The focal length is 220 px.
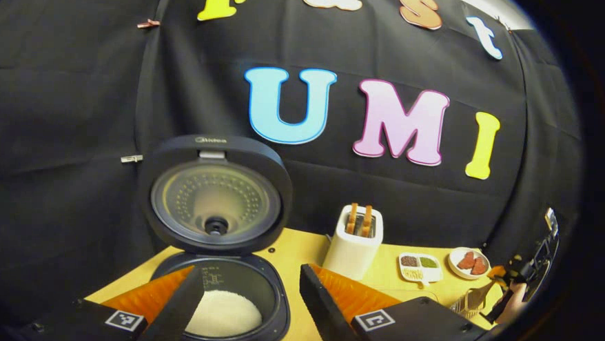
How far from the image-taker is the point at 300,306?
0.422 m

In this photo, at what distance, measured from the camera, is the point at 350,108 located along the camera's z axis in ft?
2.350

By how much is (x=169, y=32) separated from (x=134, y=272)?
1125 mm

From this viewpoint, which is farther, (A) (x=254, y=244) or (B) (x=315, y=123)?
(B) (x=315, y=123)

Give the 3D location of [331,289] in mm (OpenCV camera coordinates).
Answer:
(21, 77, 110)

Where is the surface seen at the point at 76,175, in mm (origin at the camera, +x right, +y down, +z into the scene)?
(-800, 26, 475)

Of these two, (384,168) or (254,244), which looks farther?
(384,168)

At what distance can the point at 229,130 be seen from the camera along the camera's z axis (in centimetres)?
78.5

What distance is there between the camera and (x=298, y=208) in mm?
814

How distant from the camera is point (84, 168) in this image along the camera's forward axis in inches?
20.18

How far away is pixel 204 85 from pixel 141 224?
805 millimetres

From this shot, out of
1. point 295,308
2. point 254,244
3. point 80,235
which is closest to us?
point 254,244

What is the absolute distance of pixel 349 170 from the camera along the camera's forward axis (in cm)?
76.2

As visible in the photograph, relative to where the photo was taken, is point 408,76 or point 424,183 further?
point 424,183

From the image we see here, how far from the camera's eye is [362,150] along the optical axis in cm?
74.2

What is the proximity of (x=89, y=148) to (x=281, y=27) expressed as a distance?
914 millimetres

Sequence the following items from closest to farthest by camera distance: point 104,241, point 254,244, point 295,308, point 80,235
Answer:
point 254,244 → point 295,308 → point 80,235 → point 104,241

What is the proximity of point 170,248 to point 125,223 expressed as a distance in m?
0.422

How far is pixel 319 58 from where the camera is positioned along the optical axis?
685mm

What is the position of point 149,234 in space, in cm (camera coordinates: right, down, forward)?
(-74.7, 37.8, 86.8)

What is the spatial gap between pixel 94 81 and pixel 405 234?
4.592 feet

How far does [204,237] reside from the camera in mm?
342

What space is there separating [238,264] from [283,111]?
58.4cm
